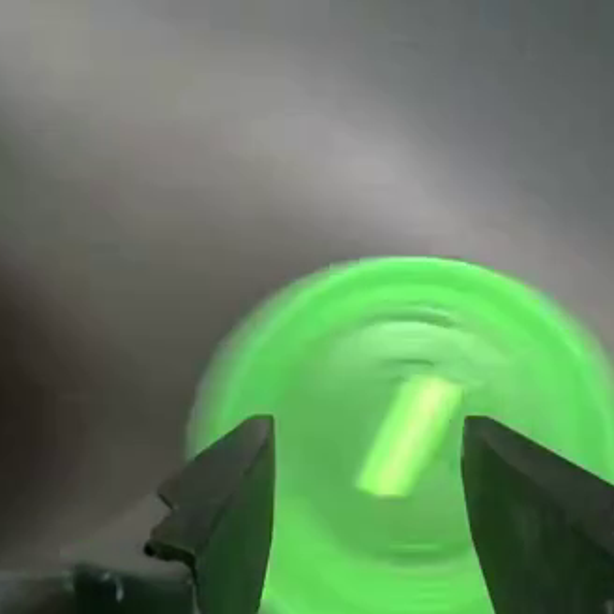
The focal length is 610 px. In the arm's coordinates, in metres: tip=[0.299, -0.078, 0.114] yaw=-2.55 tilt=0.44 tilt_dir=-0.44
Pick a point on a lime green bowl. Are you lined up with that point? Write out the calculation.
Lime green bowl: pixel (401, 343)
Where the gripper would land: (404, 399)
Gap right in the image ≈ -0.002 m
Gap up in the image ≈ 0.019 m
Image right, in the arm's axes = (cos(yaw), sin(yaw)) = (cos(-2.55), sin(-2.55)) = (-0.830, -0.558)
Image up, in the arm's axes = (-sin(yaw), cos(yaw)) = (0.558, -0.830)
Move = gap right · image right + gap up · image up = -0.002 · (-0.830, -0.558) + 0.019 · (0.558, -0.830) = (0.012, -0.015) m
Goal = tip + move = (0.299, -0.078) + (0.012, -0.015) = (0.311, -0.093) m
Length of the move = √(0.012² + (-0.015)²) = 0.019 m
Lined up (within 0.02 m)? 0.019 < 0.02, so yes
